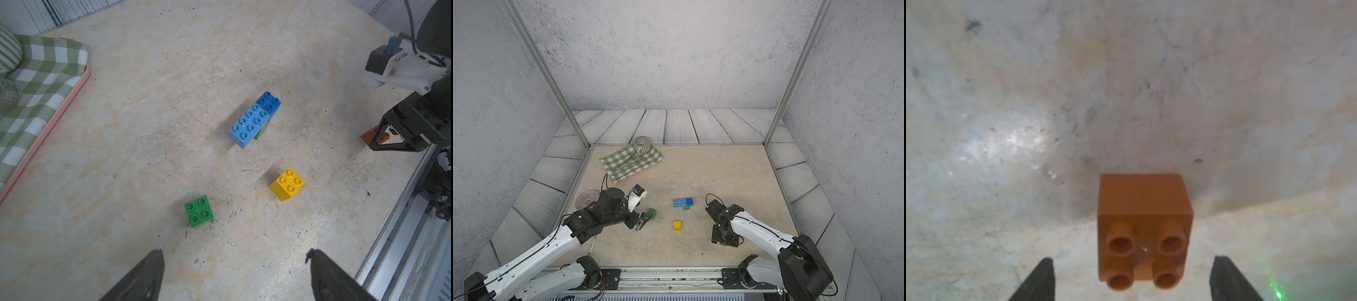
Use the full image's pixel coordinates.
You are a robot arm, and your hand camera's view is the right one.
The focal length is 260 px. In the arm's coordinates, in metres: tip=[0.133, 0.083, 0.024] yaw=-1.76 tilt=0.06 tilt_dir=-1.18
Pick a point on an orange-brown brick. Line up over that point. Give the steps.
Orange-brown brick: at (1144, 230)
Spot straight below the gripper: (1139, 262)
Gap right in the picture: about 0.002 m
Gap up in the picture: about 0.017 m
Picture right, in the arm's axes = (cos(yaw), sin(yaw)) = (cos(-1.76), sin(-1.76)) = (-0.188, -0.982)
Picture up, in the arm's axes = (-sin(yaw), cos(yaw)) = (0.982, -0.188)
Move = gap right * picture right + gap up * picture up = 0.002 * (-0.188, -0.982) + 0.017 * (0.982, -0.188) = (0.016, -0.005) m
Goal = tip + move = (0.133, 0.083) + (0.016, -0.005) = (0.149, 0.078) m
Length of the move = sqrt(0.016^2 + (-0.005)^2) = 0.017 m
Already lined up (within 0.02 m)? 0.017 < 0.02, so yes
